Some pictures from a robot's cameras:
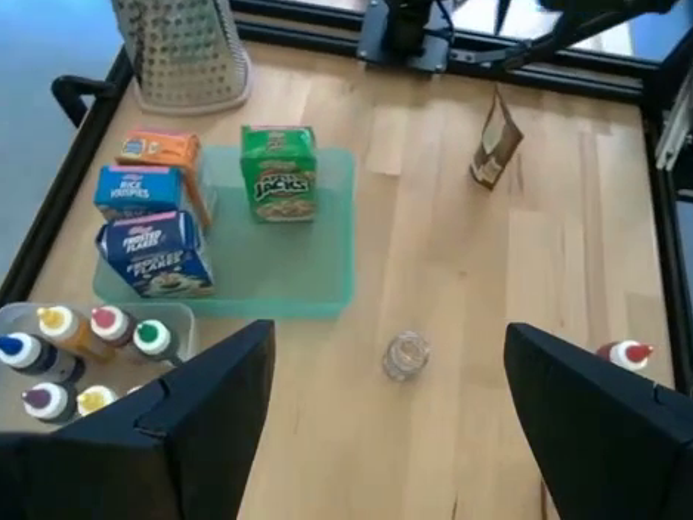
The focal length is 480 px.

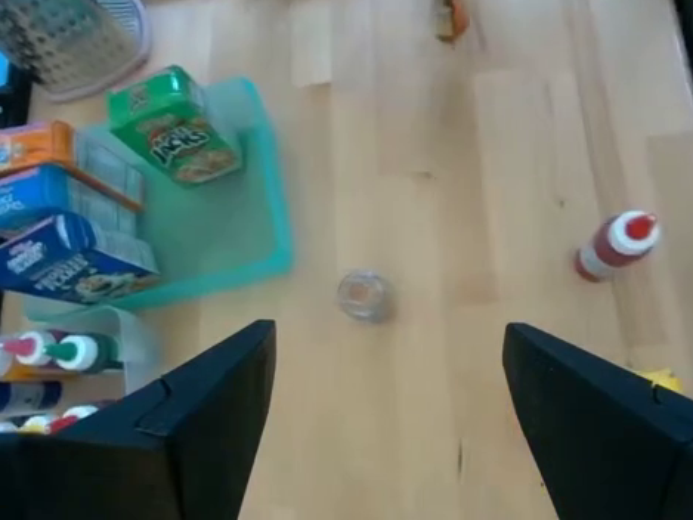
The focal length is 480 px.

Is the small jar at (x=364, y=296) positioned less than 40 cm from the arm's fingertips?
Yes
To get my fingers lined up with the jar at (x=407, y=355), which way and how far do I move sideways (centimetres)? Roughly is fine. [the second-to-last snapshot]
Right: 5 cm
